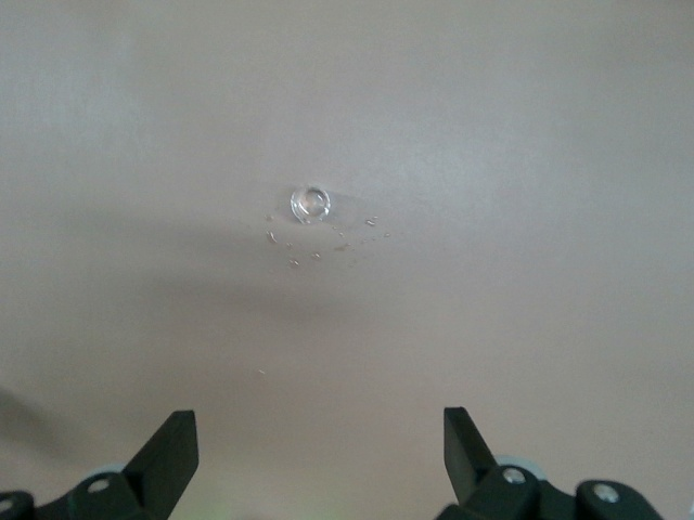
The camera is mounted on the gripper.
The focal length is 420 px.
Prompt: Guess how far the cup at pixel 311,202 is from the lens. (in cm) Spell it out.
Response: Sixty-one centimetres

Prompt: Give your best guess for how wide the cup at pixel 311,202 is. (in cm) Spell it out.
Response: Six centimetres

